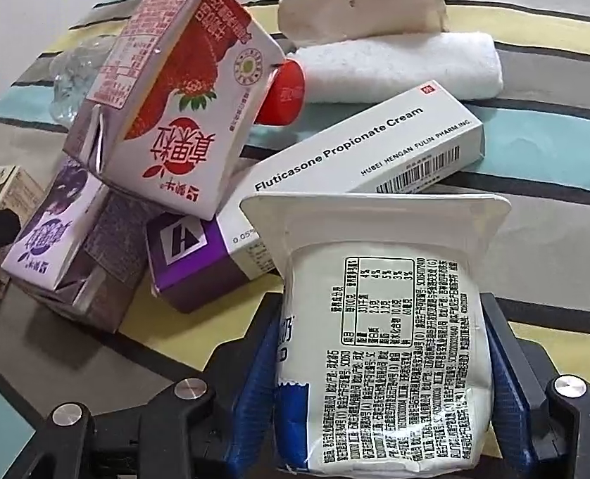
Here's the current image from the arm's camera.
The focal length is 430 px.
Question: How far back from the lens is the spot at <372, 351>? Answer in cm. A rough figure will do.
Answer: Roughly 9 cm.

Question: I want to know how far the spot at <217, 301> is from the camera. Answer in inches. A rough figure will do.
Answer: Roughly 6 in from the viewpoint.

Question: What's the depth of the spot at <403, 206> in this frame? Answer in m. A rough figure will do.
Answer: About 0.10 m from the camera.

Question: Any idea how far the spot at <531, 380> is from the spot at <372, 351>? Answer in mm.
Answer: 34 mm

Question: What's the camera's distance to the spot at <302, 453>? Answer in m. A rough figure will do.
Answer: Around 0.08 m.

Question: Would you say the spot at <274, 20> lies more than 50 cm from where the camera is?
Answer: nope

